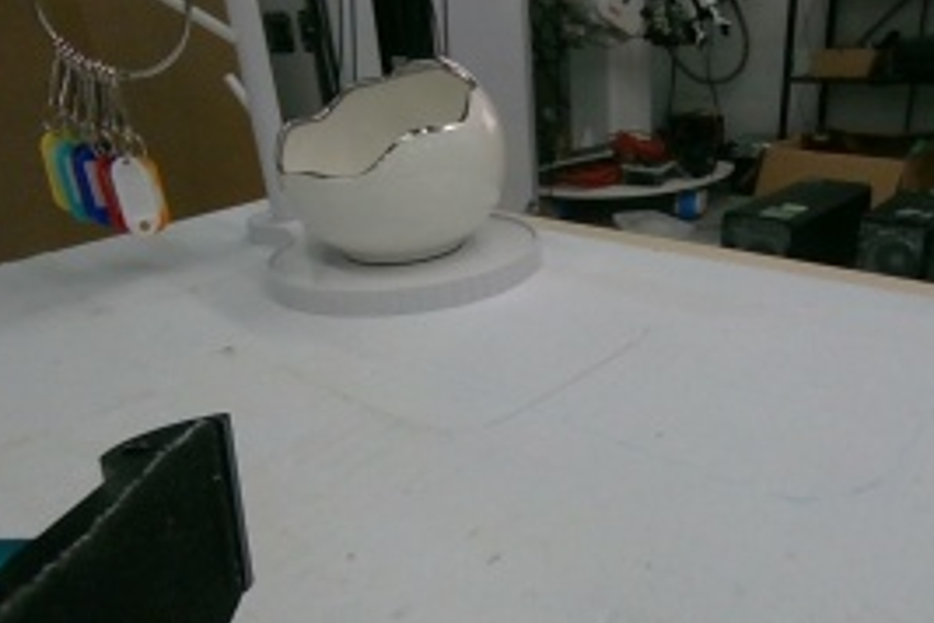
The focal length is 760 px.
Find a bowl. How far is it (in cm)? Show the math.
Location: (393, 159)
Endpoints: (291, 207), (502, 131)
Apparent size = √((502 − 291)² + (207 − 131)²) = 224 px
Real size ≈ 12.5 cm
Distance from the camera = focal length × real size / apparent size = 760 × 12.5 / 224 = 42.4 cm
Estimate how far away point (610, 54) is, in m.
2.816
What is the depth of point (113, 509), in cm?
6.8
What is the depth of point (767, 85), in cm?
307.6
